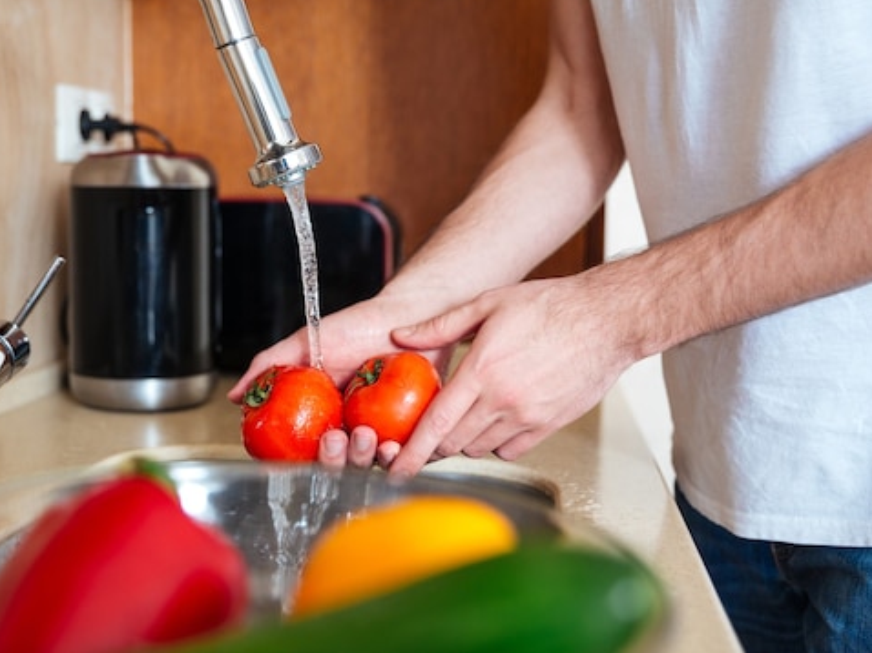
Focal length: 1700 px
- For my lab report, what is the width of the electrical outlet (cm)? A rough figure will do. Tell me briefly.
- I'd estimate 7 cm.
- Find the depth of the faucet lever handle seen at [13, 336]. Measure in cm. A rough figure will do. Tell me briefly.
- I'd say 113 cm.
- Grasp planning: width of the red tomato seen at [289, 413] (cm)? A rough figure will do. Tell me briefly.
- I'd say 7 cm.
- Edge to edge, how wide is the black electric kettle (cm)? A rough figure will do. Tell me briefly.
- Around 12 cm, I'd say.
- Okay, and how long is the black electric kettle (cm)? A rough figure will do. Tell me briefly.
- That's around 22 cm.
